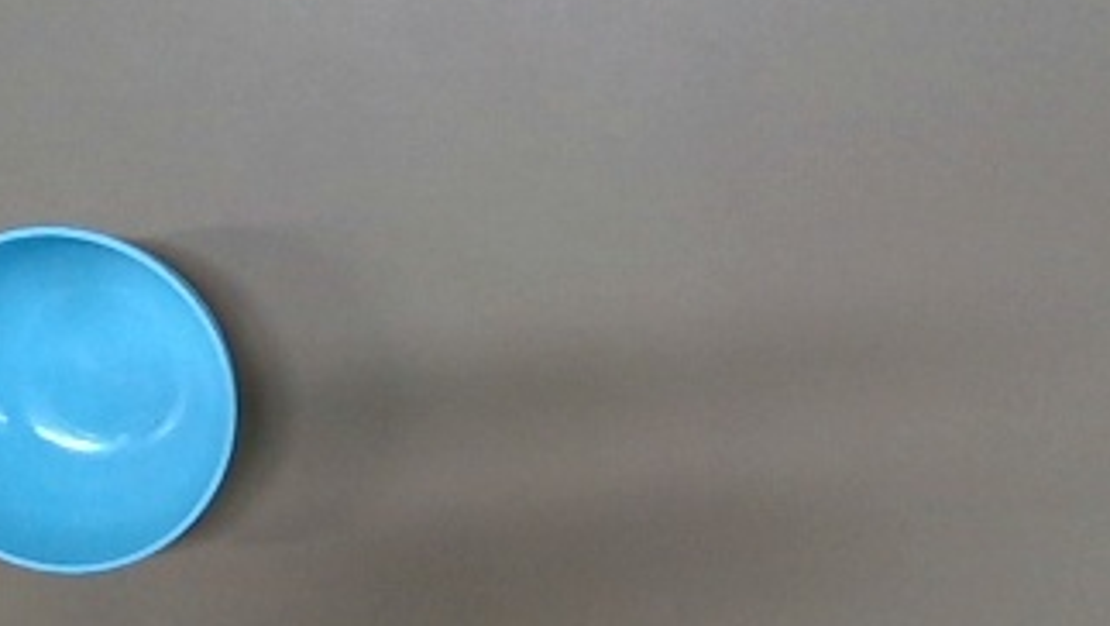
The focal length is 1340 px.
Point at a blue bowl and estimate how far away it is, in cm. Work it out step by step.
Position in the image: (60, 400)
Edge pixels: (61, 228), (61, 572)
Size in pixels = 572 - 228 = 344 px
Real size ≈ 13.5 cm
Depth = focal length × real size / size in pixels = 1340 × 13.5 / 344 = 52.6 cm
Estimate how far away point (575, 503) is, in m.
0.56
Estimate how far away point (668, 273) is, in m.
0.54
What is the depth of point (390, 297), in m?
0.54
